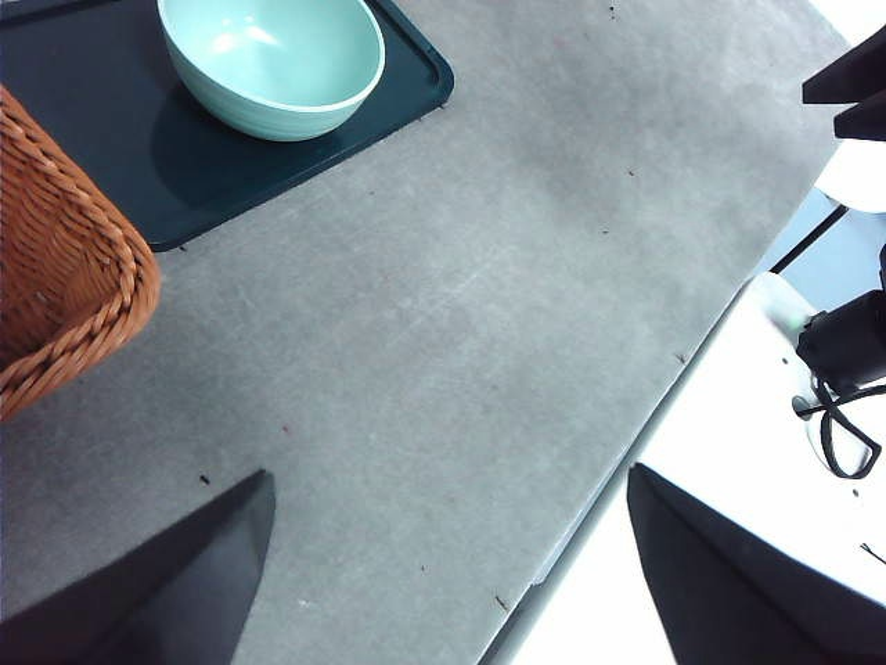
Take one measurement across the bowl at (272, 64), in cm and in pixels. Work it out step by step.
Actual size ≈ 10.8 cm
Opposite edges: (177, 71), (382, 71)
Size in pixels = 382 − 177 = 205 px
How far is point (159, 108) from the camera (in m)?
0.36
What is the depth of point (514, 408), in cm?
37.3
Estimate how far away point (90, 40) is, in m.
0.36
